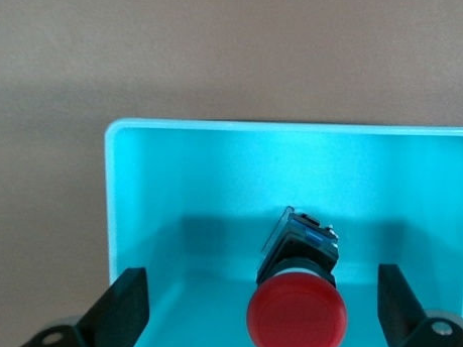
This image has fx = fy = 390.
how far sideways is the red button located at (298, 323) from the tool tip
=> 14 millimeters right
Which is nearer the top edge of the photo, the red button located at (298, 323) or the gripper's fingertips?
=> the gripper's fingertips
